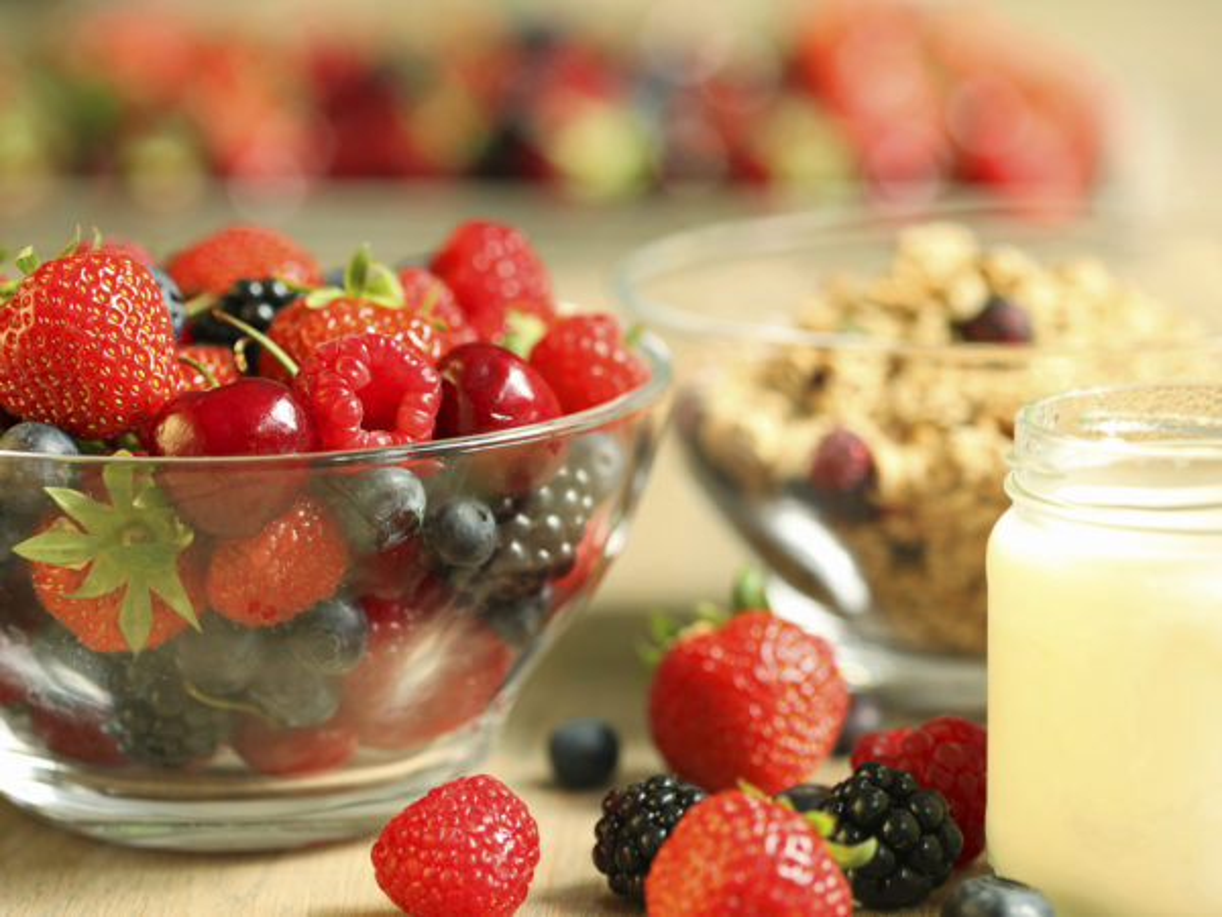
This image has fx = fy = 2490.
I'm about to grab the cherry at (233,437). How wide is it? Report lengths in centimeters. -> Around 2.4 centimeters, I'd say.
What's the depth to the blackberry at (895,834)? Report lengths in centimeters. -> 37.1 centimeters from the camera.
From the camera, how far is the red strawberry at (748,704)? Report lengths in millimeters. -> About 412 millimeters.
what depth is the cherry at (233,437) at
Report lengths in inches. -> Depth: 14.3 inches.
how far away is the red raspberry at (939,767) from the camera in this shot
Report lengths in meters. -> 0.394 meters or so.
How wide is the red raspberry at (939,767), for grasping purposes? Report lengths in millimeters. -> I'd estimate 19 millimeters.
